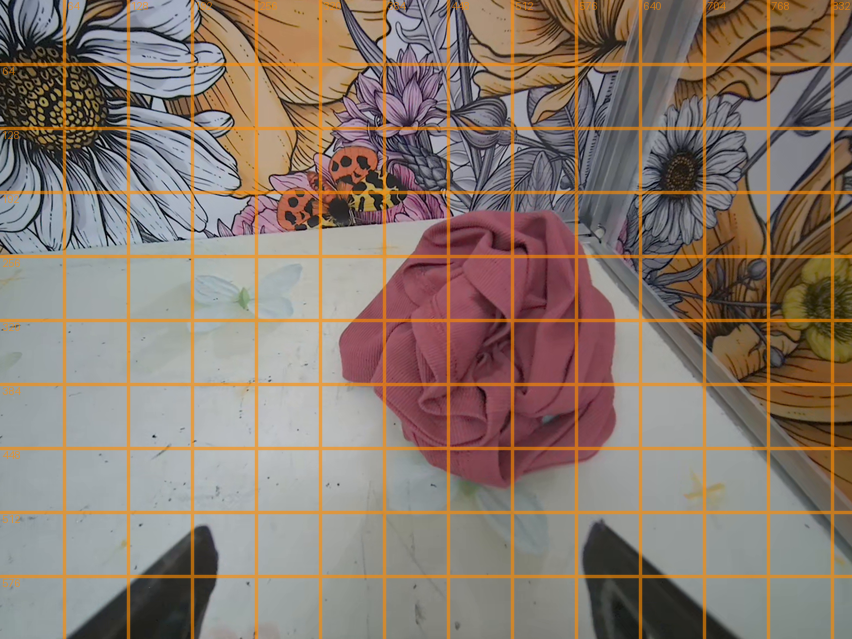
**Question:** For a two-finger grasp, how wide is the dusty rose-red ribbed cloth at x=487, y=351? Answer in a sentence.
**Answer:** The real width of the dusty rose-red ribbed cloth at x=487, y=351 is roughly 169 mm.

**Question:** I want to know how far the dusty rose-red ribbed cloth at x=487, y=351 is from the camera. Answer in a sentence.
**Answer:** Looking through the camera, the dusty rose-red ribbed cloth at x=487, y=351 is about 204 mm away.

